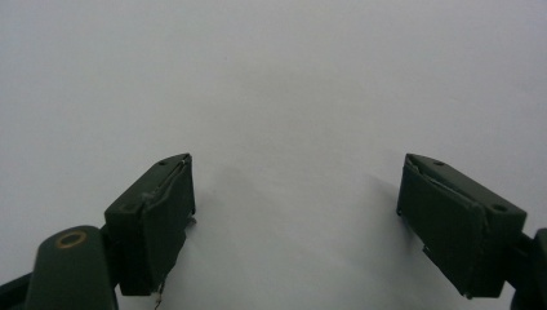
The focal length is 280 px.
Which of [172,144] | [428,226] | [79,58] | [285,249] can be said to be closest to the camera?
[428,226]

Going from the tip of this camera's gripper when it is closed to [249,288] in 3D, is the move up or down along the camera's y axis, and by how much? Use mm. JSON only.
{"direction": "down", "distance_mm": 38}

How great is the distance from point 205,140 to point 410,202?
82mm

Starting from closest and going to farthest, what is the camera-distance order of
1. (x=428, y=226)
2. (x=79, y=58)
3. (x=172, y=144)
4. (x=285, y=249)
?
(x=428, y=226) < (x=285, y=249) < (x=172, y=144) < (x=79, y=58)

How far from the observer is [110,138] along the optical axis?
4.81 inches

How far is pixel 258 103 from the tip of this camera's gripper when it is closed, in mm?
39

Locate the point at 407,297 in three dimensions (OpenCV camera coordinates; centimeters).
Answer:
(4.4, 4.7, 9.2)

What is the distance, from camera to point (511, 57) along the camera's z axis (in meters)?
0.147

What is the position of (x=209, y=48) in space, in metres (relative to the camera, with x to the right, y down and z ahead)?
(-0.034, -0.057, 0.149)

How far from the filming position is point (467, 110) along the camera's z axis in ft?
0.425

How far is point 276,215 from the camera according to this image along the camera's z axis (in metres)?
0.106

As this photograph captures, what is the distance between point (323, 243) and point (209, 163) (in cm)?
5.5

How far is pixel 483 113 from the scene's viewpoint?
129 mm

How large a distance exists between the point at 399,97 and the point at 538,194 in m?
0.066

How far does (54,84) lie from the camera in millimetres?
138

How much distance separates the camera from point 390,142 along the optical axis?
0.397 feet

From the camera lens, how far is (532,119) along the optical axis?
0.128 metres

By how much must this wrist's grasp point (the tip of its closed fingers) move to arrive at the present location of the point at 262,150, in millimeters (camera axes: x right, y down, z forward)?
(-13, -8, 7)

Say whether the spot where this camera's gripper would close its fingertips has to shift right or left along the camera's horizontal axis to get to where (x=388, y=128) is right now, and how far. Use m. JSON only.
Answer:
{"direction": "right", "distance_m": 0.043}

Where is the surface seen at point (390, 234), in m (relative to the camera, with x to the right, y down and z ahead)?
(0.043, 0.029, 0.102)

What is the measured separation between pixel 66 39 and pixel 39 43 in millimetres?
14

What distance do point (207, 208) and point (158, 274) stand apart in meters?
0.043

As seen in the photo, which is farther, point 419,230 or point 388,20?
point 388,20

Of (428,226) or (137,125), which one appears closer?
(428,226)

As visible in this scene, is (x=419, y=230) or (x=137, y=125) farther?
(x=137, y=125)

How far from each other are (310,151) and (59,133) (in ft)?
0.363

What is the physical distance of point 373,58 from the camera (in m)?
0.146
